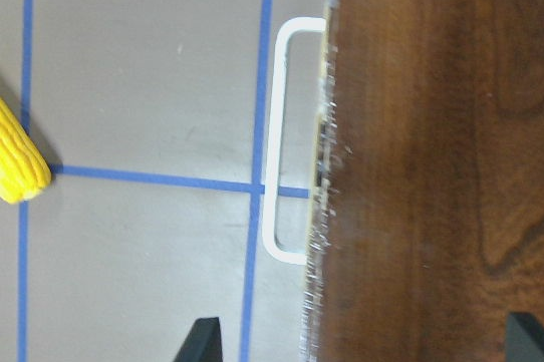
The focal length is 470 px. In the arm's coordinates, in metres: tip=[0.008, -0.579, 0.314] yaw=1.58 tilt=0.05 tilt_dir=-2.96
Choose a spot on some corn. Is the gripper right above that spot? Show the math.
Corn: at (25, 175)
Going straight down, the gripper lands at: (348, 246)
Error right in the picture: about -0.301 m
Error up in the picture: about 0.029 m
Picture right, in the arm's axes = (cos(yaw), sin(yaw)) = (cos(1.58), sin(1.58)) = (-0.009, 1.000)
Picture up, in the arm's axes = (-sin(yaw), cos(yaw)) = (-1.000, -0.009)
Move = error right * picture right + error up * picture up = -0.301 * (-0.009, 1.000) + 0.029 * (-1.000, -0.009) = (-0.026, -0.301) m
New position = tip + move = (0.008, -0.579) + (-0.026, -0.301) = (-0.018, -0.880) m
Distance to move = sqrt((-0.026)^2 + (-0.301)^2) = 0.302 m
Lined up (within 0.02 m)? 0.302 >= 0.02, so no
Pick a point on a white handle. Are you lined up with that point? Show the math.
White handle: at (297, 25)
Going straight down, the gripper lands at: (348, 246)
Error right in the picture: about -0.040 m
Error up in the picture: about 0.170 m
Picture right, in the arm's axes = (cos(yaw), sin(yaw)) = (cos(1.58), sin(1.58)) = (-0.009, 1.000)
Picture up, in the arm's axes = (-sin(yaw), cos(yaw)) = (-1.000, -0.009)
Move = error right * picture right + error up * picture up = -0.040 * (-0.009, 1.000) + 0.170 * (-1.000, -0.009) = (-0.170, -0.042) m
New position = tip + move = (0.008, -0.579) + (-0.170, -0.042) = (-0.162, -0.621) m
Distance to move = sqrt((-0.170)^2 + (-0.042)^2) = 0.175 m
Lined up (within 0.02 m)? 0.175 >= 0.02, so no
